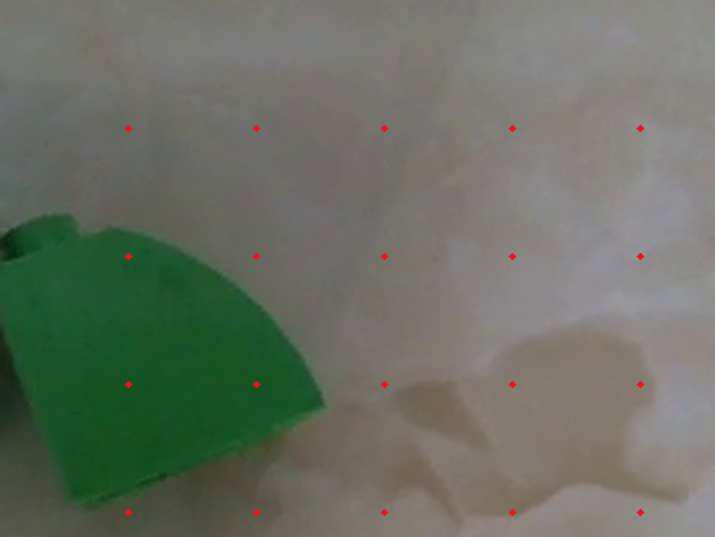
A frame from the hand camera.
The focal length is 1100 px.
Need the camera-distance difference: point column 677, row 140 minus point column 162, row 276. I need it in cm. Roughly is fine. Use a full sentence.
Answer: The depth gap between point column 162, row 276 and the farther point column 677, row 140 is 6 cm.
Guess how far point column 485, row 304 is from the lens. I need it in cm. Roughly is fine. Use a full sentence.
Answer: The camera sees point column 485, row 304 at a depth of 17 cm.
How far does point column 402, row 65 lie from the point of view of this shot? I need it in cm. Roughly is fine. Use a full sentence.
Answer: The distance from the camera to point column 402, row 65 comes out to 17 cm.
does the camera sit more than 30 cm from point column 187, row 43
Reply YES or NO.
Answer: NO
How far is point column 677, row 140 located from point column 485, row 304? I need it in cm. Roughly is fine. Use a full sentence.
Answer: Measured point to point, point column 677, row 140 and point column 485, row 304 are 4 cm apart.
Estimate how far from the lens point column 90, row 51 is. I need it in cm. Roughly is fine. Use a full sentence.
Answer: Point column 90, row 51 is at a depth of 16 cm.
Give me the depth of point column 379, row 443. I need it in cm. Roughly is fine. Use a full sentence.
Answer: Point column 379, row 443 lies at roughly 16 cm from the camera.
